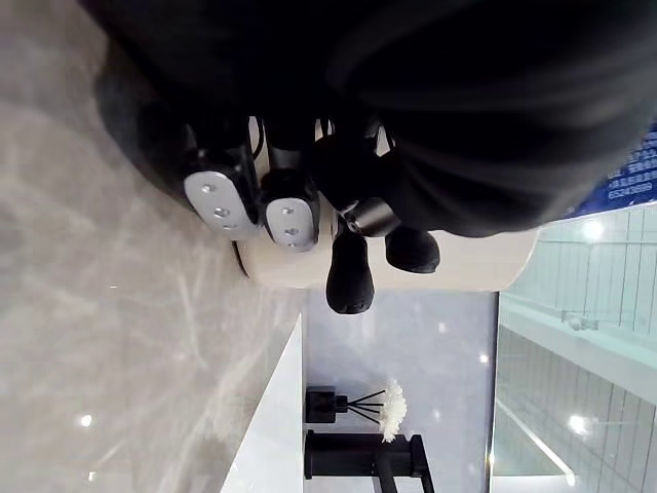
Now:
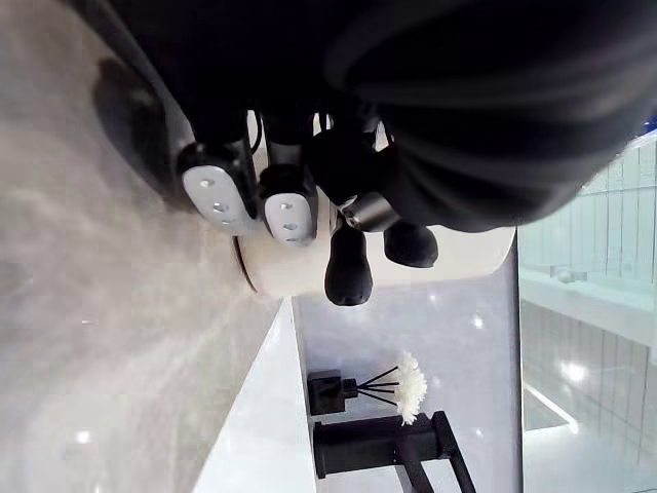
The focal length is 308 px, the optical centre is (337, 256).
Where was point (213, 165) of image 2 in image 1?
moved
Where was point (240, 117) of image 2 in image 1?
on the gripper
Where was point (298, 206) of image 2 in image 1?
moved
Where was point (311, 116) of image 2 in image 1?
on the gripper
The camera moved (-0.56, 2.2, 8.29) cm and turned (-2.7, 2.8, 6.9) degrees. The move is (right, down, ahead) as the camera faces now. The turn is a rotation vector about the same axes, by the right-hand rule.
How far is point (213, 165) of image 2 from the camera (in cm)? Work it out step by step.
In image 1: it moved, so can't triangulate
Depth by eye ≈ 8.3 cm
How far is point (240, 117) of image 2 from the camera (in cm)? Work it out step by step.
In image 1: it moves with the camera, so can't triangulate
Depth by eye ≈ 7.7 cm
